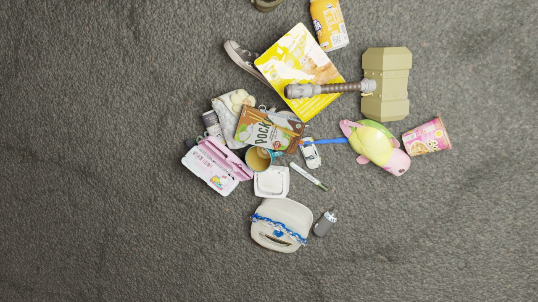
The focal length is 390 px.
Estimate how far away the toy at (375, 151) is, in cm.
109.0
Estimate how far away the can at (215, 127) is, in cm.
121.9
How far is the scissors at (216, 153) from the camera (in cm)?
127.8
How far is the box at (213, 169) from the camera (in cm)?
122.2
